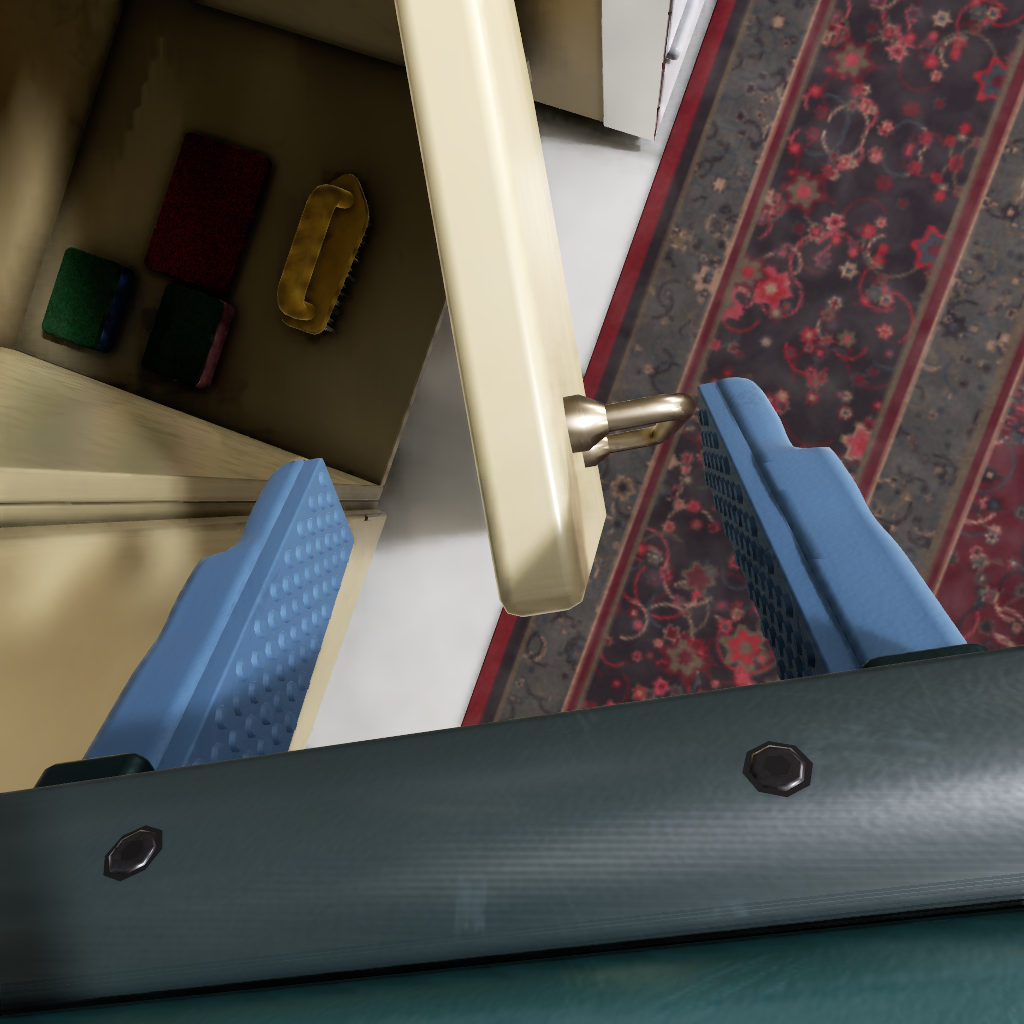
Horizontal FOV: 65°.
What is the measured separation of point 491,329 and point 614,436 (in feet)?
0.513

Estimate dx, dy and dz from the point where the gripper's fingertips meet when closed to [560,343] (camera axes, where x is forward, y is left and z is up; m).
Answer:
(0.113, -0.016, 0.047)

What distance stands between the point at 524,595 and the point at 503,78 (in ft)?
0.396

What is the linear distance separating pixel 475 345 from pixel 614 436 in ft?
0.514

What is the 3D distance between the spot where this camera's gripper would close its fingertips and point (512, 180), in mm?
55

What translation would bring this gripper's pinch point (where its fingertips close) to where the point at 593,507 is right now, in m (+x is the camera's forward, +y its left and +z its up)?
(0.170, -0.032, -0.007)

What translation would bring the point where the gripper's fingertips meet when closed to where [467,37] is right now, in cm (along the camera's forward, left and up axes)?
(-0.2, 0.9, 8.1)

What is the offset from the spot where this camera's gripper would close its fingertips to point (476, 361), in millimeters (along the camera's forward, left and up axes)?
(-2, 7, 20)

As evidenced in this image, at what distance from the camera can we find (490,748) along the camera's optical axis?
65 millimetres

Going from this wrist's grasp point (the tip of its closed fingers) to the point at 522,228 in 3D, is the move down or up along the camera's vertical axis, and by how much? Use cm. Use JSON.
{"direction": "up", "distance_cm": 4.6}

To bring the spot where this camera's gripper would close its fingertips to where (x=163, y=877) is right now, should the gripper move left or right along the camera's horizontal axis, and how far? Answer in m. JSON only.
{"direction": "left", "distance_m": 0.027}

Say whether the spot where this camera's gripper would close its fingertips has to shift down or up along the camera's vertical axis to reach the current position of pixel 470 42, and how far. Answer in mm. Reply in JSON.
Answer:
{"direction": "up", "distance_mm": 80}

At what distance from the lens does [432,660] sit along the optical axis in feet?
3.129

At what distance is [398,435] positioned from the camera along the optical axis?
0.837m

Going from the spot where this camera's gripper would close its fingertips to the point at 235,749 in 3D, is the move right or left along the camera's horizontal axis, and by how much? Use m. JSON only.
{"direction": "left", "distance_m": 0.035}

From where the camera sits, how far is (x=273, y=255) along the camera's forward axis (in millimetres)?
848

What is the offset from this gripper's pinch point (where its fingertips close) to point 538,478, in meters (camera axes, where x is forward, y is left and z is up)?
(-0.003, -0.004, -0.002)

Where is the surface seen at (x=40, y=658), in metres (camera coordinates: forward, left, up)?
(0.356, 0.210, -0.065)

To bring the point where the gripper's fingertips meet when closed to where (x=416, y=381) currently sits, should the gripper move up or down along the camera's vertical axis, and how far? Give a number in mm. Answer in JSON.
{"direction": "up", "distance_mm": 127}

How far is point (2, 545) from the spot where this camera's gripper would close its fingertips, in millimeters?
253
